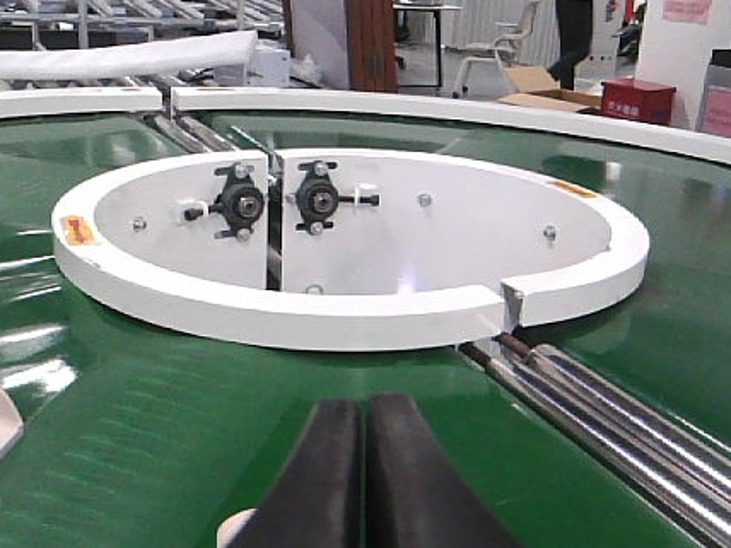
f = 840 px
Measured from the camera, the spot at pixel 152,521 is 474mm away.
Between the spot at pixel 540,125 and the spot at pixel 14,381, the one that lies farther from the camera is the spot at pixel 540,125.
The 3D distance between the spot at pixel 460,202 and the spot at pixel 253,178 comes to 287mm.
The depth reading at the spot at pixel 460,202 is 1168mm.
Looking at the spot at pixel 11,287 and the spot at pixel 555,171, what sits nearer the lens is the spot at pixel 11,287.
